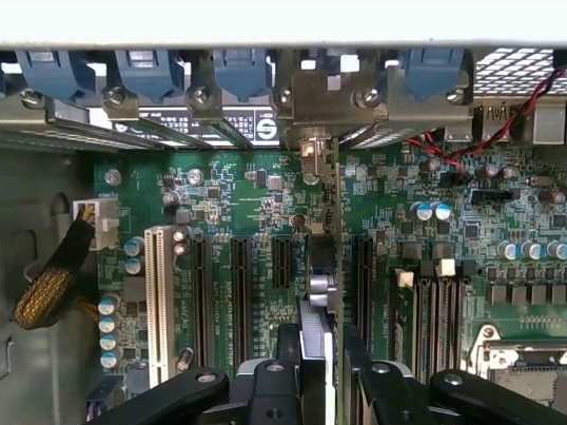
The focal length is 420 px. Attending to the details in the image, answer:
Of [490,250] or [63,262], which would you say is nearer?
[63,262]

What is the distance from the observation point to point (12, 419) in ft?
0.527

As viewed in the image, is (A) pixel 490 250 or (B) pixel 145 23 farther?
(A) pixel 490 250

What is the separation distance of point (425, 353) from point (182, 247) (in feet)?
0.447

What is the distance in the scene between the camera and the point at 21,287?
0.167m

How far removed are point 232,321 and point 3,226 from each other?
0.111m

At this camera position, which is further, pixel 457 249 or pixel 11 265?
pixel 457 249

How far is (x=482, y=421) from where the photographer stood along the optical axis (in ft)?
0.300

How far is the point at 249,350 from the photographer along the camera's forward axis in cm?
21.5

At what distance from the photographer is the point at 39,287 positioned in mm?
146

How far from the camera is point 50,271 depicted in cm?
14.8

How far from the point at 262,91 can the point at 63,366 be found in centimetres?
17.4

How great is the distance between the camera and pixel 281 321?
217 mm

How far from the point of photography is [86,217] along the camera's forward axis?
0.604ft

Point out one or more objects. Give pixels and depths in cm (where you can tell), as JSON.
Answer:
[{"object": "green motherboard", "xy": [257, 199], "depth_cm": 21.1}, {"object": "gpu", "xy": [327, 269]}]

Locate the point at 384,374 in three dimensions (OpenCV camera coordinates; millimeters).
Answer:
(25, 40, 103)

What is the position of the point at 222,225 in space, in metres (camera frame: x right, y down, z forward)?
(-0.031, 0.006, 0.212)

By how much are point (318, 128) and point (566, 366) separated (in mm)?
205
